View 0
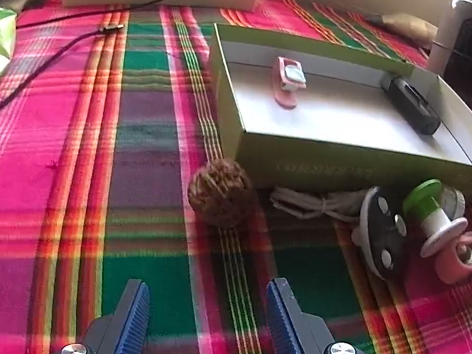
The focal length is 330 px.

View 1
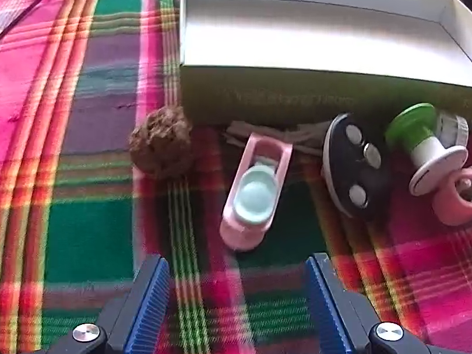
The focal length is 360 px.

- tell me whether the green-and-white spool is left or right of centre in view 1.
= right
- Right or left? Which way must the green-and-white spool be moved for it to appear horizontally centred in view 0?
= left
